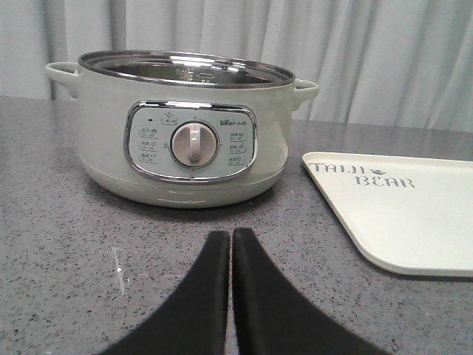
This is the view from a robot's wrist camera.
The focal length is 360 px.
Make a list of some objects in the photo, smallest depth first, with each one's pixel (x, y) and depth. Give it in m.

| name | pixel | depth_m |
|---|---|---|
| beige slow cooker | [170, 129] | 0.311 |
| white cutting board | [405, 215] | 0.398 |

